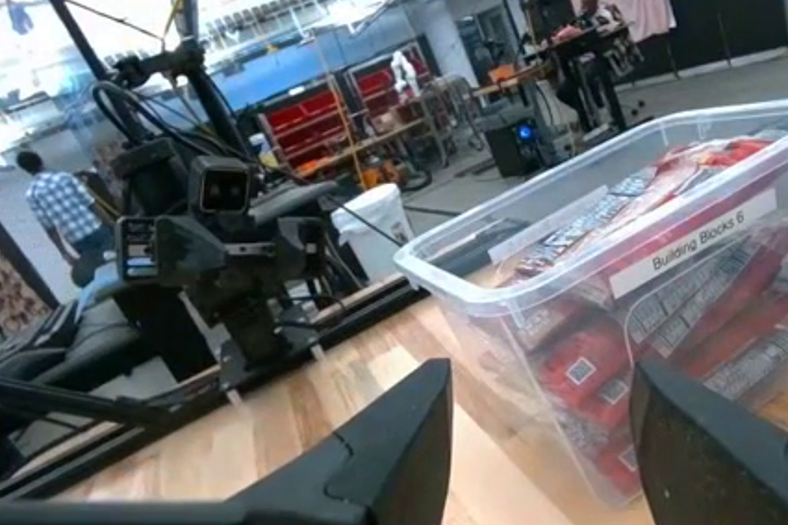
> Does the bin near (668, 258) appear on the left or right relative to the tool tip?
right
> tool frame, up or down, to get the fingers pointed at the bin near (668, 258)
down
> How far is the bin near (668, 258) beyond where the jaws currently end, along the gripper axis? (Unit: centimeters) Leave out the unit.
19.3
